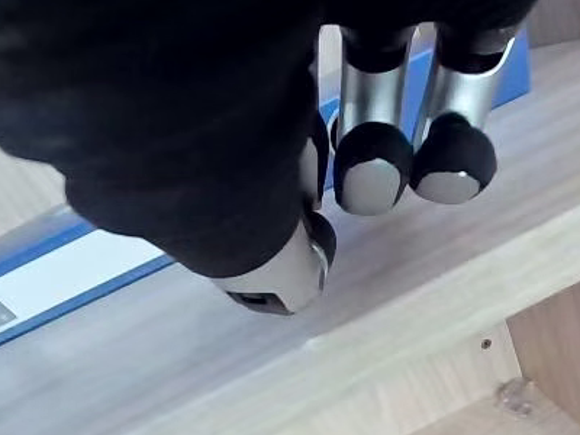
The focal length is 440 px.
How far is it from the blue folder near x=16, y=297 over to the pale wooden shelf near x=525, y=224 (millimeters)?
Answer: approx 210 mm
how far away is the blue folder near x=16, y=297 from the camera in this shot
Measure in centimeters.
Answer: Approximately 20.0 cm.
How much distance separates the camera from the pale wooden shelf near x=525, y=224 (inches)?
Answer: Roughly 4.6 in.
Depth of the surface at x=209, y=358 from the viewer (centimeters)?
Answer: The camera is 12.7 cm from the surface at x=209, y=358.
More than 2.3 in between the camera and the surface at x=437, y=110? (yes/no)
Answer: yes
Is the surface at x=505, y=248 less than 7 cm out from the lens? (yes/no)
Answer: no
